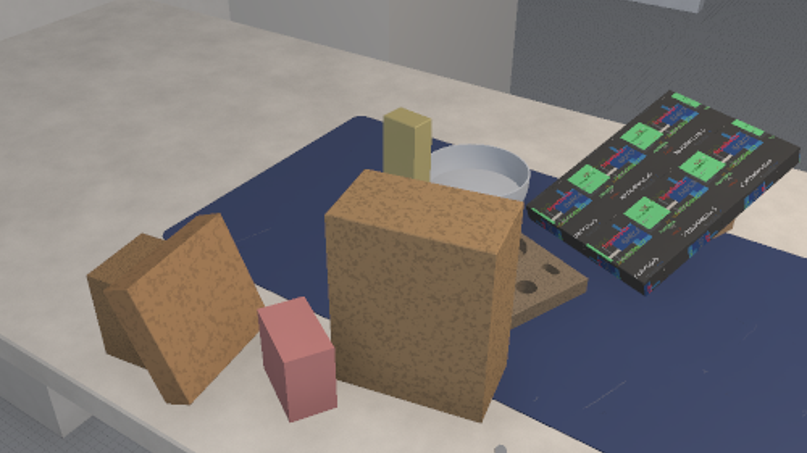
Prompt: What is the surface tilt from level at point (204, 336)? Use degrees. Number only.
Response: 68

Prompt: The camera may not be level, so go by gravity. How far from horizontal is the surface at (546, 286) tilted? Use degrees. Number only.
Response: 0

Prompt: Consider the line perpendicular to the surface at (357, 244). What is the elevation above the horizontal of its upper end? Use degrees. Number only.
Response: 0

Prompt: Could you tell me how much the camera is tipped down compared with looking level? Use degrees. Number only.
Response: 34

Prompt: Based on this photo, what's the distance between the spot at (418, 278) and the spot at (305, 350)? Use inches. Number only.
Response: 3.6

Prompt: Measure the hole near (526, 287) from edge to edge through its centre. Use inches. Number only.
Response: 0.7

